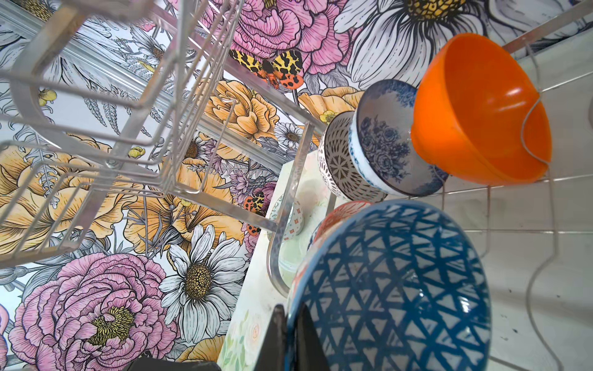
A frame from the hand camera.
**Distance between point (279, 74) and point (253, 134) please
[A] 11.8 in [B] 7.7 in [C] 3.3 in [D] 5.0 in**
[A]

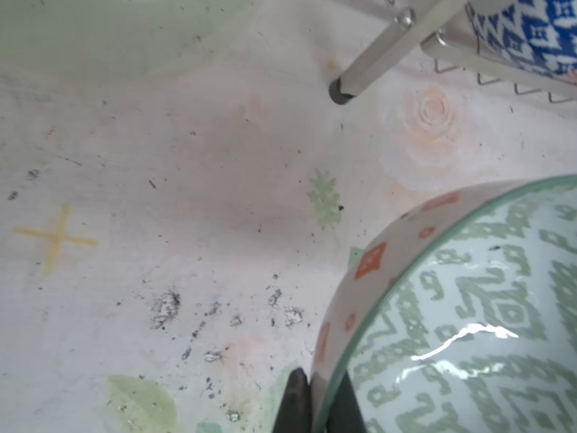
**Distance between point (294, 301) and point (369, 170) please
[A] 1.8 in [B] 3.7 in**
[B]

